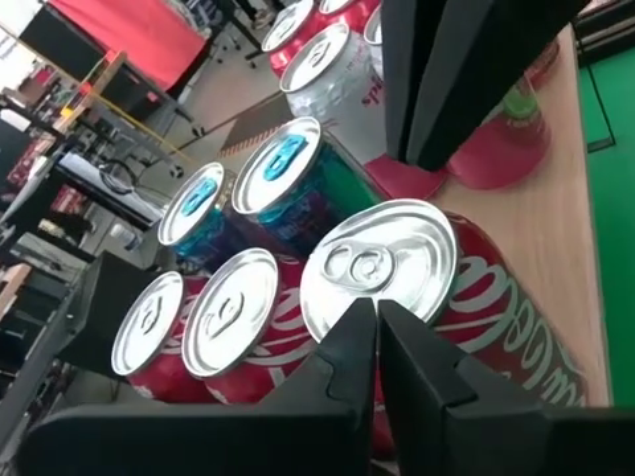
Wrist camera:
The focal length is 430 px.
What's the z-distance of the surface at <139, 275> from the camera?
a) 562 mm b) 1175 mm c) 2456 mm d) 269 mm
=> c
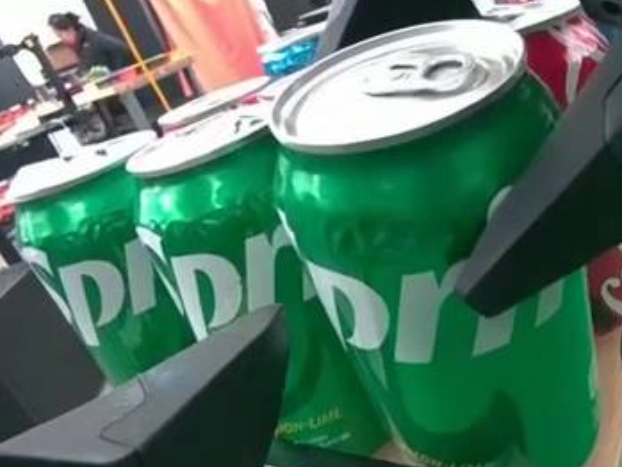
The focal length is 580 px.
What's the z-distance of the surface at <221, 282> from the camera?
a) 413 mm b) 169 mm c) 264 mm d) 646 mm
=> b
